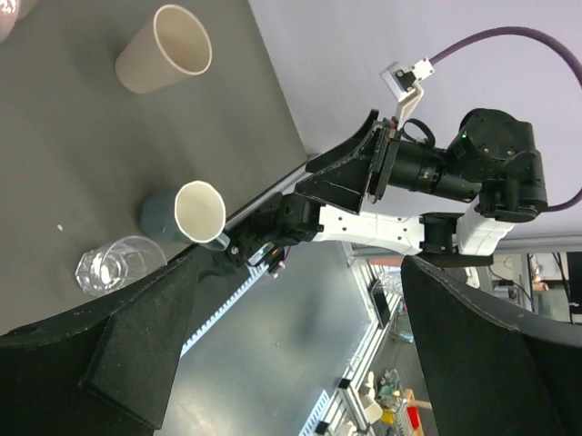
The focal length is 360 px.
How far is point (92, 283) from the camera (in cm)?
45.8
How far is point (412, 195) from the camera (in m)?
0.865
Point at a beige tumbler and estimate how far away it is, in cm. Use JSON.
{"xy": [158, 64], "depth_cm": 44.9}
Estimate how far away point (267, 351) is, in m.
0.696
